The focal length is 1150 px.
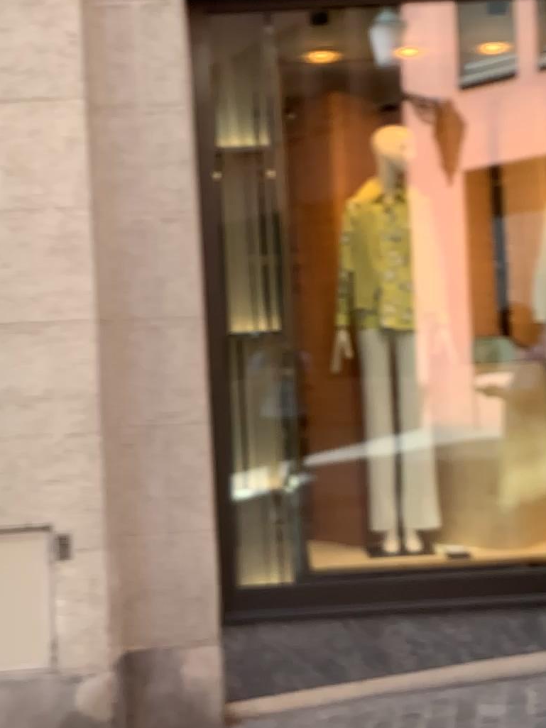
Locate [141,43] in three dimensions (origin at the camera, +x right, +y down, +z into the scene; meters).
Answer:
(-0.53, -1.28, 4.61)

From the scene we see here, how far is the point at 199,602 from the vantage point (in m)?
4.71

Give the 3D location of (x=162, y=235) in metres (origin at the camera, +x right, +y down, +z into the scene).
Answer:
(-0.44, -0.52, 4.62)

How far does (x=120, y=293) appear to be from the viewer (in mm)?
4628

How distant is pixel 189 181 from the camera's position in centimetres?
463

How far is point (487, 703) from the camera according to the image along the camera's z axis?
4.43 m

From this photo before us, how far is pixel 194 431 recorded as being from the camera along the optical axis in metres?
4.66

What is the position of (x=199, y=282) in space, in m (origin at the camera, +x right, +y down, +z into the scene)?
(-0.29, -0.33, 4.65)

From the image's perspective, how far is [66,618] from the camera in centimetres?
437

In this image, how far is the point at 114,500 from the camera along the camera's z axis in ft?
15.2

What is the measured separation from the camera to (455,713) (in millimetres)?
4381

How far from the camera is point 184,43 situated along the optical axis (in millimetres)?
4634
